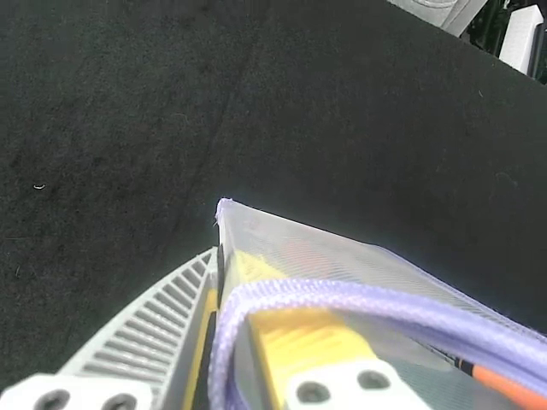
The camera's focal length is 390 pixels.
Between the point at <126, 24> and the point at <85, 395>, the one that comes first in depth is the point at <85, 395>.
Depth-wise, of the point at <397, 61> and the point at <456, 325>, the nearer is the point at <456, 325>.
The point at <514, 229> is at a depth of 253 mm.
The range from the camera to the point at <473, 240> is 250 mm.
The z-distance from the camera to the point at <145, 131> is 231 mm.
